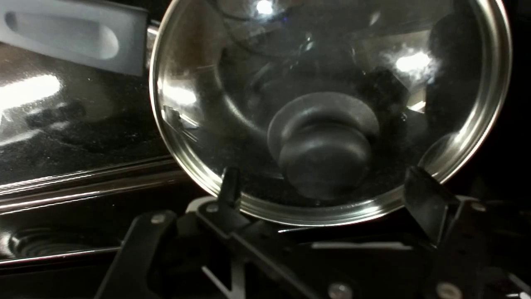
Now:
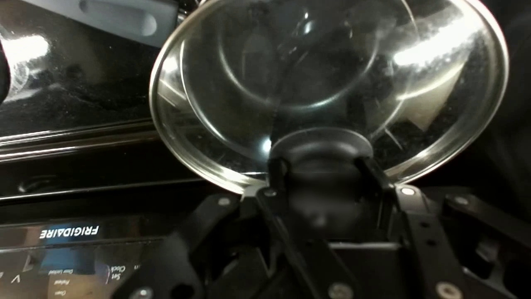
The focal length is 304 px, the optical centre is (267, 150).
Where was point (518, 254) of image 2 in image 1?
on the gripper
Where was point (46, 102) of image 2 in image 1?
[24, 148]
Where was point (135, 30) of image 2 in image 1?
[90, 52]
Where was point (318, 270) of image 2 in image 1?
on the gripper
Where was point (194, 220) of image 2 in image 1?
on the gripper
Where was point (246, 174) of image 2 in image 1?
hidden
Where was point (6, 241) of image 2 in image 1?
out of view
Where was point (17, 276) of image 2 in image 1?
out of view
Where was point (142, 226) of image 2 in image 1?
out of view
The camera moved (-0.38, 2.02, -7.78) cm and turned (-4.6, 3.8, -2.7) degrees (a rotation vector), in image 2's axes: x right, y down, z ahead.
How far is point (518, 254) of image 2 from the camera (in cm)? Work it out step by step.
Match in image 1: it moves with the camera, so can't triangulate
Depth by eye ≈ 9.5 cm
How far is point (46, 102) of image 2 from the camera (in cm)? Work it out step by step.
Match in image 1: (24, 148)
Lens distortion: small
With the camera's turn undone = (24, 148) rotated by (4.6, -3.8, 2.7) degrees = (-11, 110)
Parallax in x = -11 - 46 = -57 px
Pixels from centre = -11 - 267 = -278 px
Depth = (focal length × move right - pixels from centre × move ahead) / parallax = (304 × (-0.38) - (-278) × (-7.78)) / (-57) = (-115.52 - 2162.84) / (-57) = -2278.36 / (-57) = 40.0 cm
